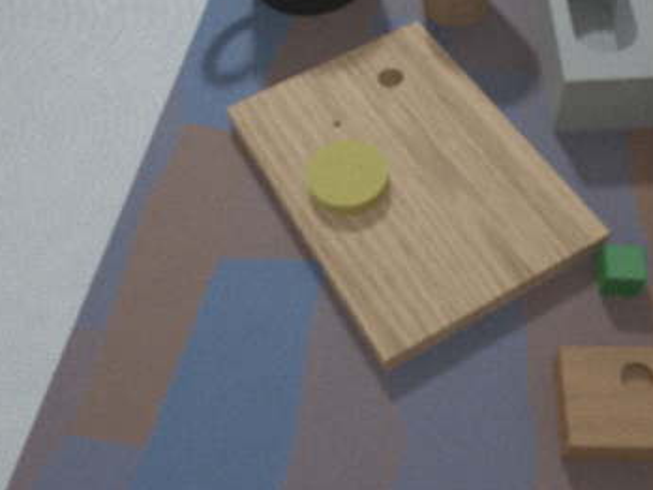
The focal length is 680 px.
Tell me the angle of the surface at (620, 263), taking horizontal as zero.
0°
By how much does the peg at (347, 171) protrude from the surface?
0.4 inches
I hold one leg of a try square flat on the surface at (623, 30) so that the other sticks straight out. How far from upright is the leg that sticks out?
89°
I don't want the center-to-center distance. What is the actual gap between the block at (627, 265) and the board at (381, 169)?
0.2 inches
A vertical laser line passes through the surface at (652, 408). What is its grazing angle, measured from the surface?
90°
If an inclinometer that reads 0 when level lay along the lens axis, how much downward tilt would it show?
58°
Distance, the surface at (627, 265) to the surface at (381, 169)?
5.4 inches
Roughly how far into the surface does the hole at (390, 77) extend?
0.4 inches
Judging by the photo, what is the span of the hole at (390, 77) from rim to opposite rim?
0.6 inches
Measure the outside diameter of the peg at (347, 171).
1.8 inches
